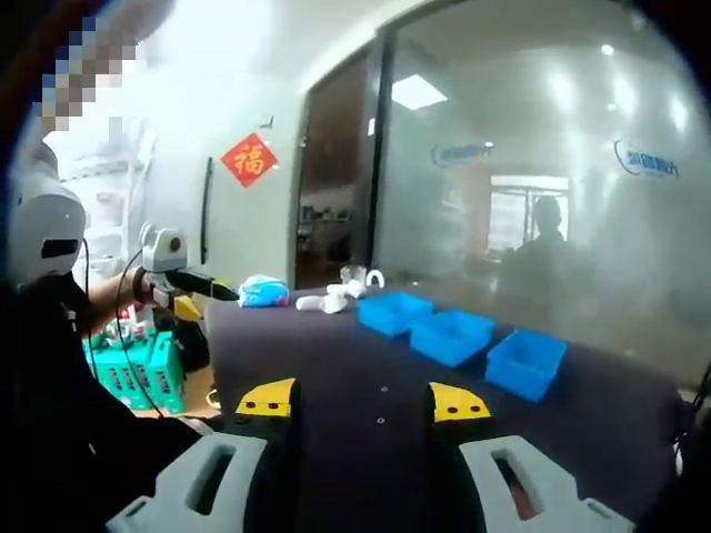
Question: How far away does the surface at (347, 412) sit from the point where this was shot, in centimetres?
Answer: 25.5

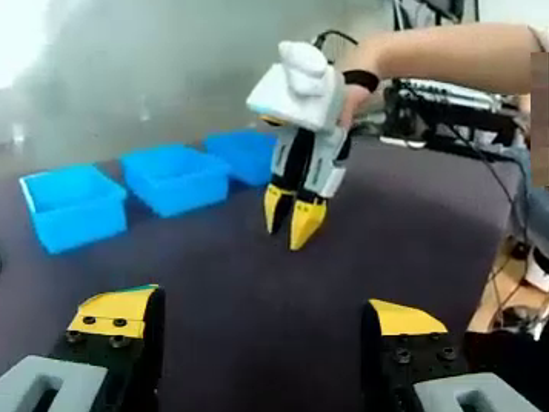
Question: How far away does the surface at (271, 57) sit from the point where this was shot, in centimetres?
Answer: 89.4

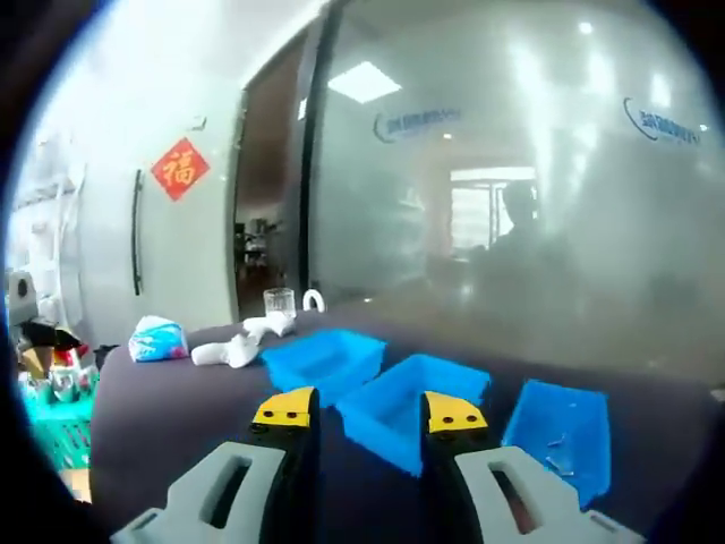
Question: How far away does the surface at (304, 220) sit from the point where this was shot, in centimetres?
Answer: 75.8

